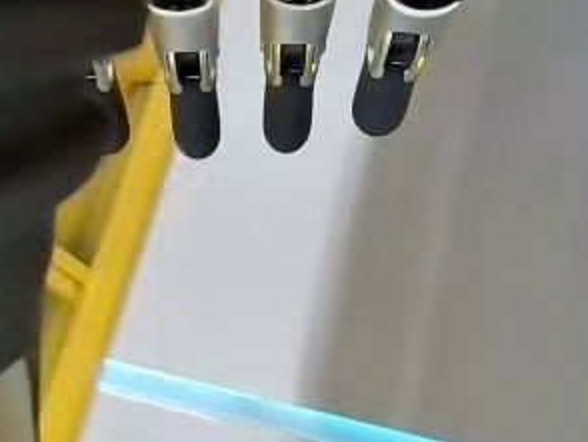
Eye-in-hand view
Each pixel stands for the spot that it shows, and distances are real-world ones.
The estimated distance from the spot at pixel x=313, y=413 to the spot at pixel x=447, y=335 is 177 millimeters.
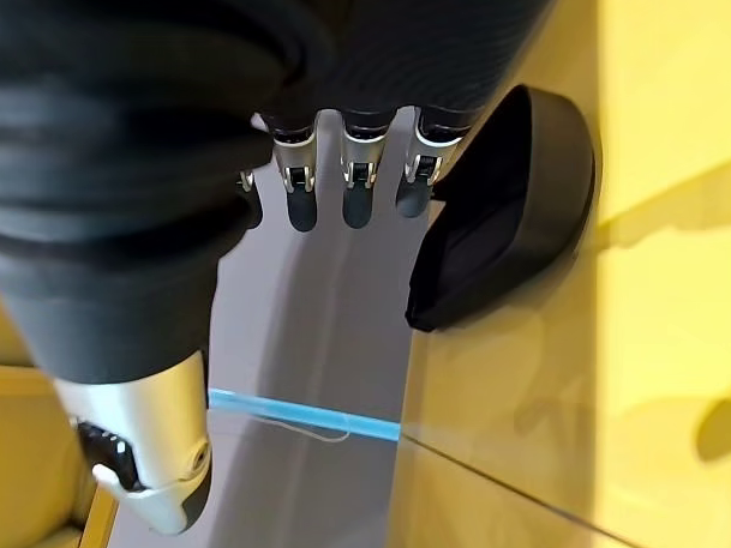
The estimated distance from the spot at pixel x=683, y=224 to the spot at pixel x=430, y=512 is 321 millimeters.
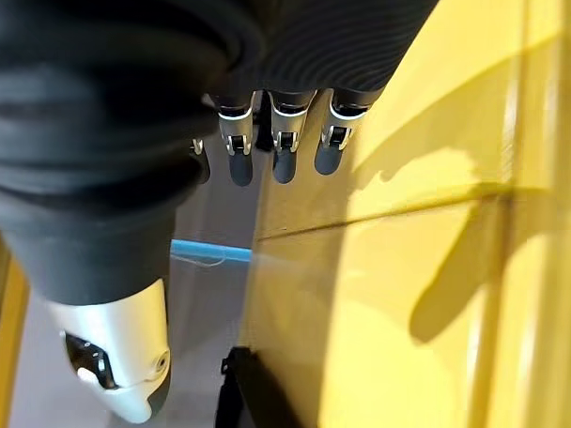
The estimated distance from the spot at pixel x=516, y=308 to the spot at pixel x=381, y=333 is 70 millimeters.
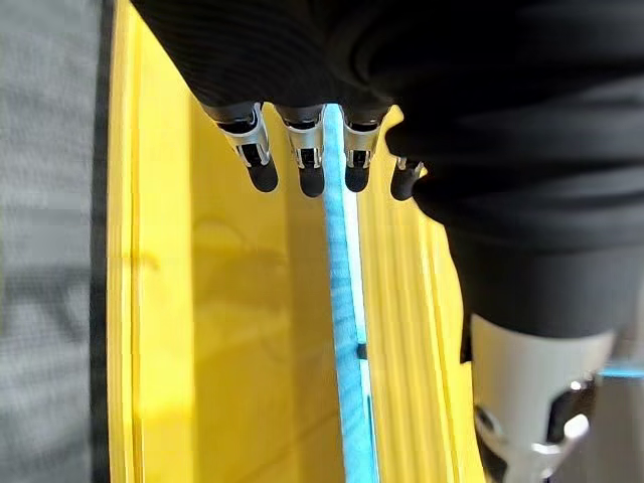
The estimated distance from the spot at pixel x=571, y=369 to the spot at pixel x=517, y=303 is 18 millimeters.
